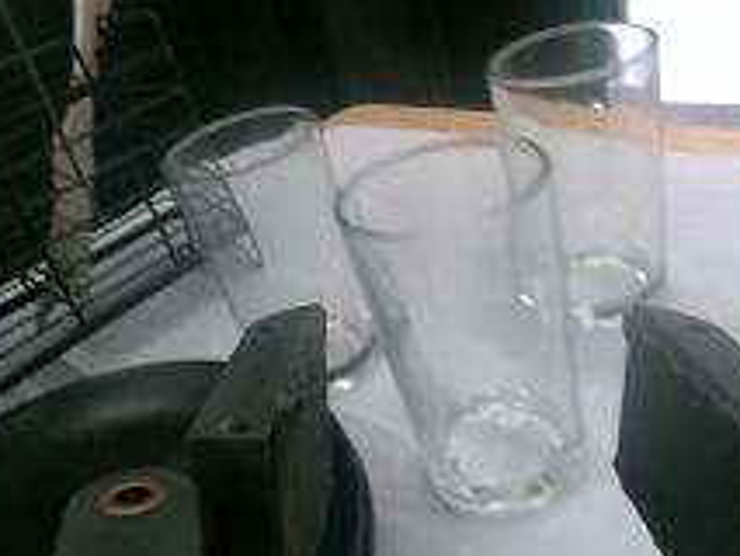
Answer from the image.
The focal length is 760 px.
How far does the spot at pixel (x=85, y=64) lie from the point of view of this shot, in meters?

0.405

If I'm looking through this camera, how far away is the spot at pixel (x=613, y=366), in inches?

11.3

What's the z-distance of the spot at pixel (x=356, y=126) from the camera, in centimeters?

61.2

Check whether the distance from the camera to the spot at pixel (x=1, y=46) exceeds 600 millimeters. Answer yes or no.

Yes

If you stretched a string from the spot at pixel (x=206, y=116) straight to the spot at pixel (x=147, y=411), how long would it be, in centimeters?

112.6

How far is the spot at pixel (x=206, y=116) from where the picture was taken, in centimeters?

136.0

